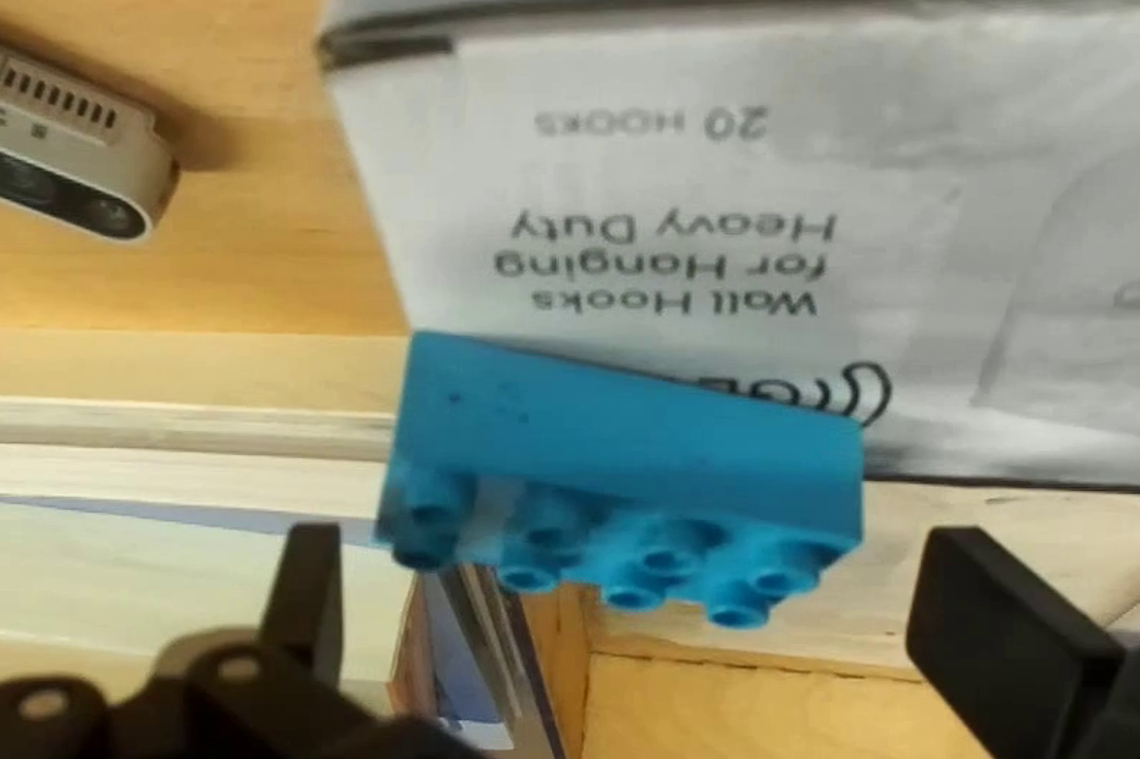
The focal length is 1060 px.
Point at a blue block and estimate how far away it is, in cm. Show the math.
Location: (639, 484)
Edges: (393, 444), (857, 541)
Apparent size = sqrt((857 - 393)^2 + (541 - 444)^2) = 474 px
Real size: about 6.3 cm
Depth = focal length * real size / apparent size = 1060 * 6.3 / 474 = 14.1 cm
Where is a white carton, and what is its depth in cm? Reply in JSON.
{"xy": [964, 218], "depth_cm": 11.1}
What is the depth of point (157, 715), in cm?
11.3
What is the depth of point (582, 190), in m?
0.116
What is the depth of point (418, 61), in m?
0.102
